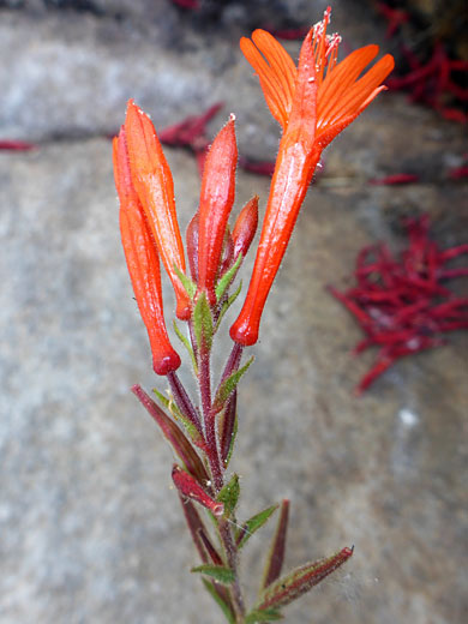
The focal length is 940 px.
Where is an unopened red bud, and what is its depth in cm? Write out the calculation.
Position in the image: (215, 207)
Edge pixels: (210, 303), (232, 115)
Size in the image = sqrt((232 - 210)**2 + (303 - 115)**2) = 189 px
True size ~ 2.0 cm
Depth = focal length * true size / size in the image = 940 * 2.0 / 189 = 9.9 cm
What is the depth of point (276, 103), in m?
0.106
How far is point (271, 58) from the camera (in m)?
0.104
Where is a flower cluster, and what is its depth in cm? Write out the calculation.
Position in the image: (214, 279)
Edge pixels: (228, 619), (257, 34)
Size in the image = sqrt((257 - 228)**2 + (619 - 34)**2) = 586 px
True size ~ 6.5 cm
Depth = focal length * true size / size in the image = 940 * 6.5 / 586 = 10.4 cm
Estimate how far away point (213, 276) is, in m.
0.101
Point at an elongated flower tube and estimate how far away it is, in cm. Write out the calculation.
Position in the image: (303, 136)
Edge pixels: (245, 345), (329, 9)
Size in the image = sqrt((329 - 245)**2 + (345 - 9)**2) = 346 px
True size ~ 3.8 cm
Depth = focal length * true size / size in the image = 940 * 3.8 / 346 = 10.3 cm
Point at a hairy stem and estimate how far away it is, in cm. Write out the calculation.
Position in the image: (234, 568)
Edge pixels: (223, 519), (241, 623)
Size in the image = sqrt((241 - 223)**2 + (623 - 519)**2) = 106 px
True size ~ 1.2 cm
Depth = focal length * true size / size in the image = 940 * 1.2 / 106 = 10.6 cm
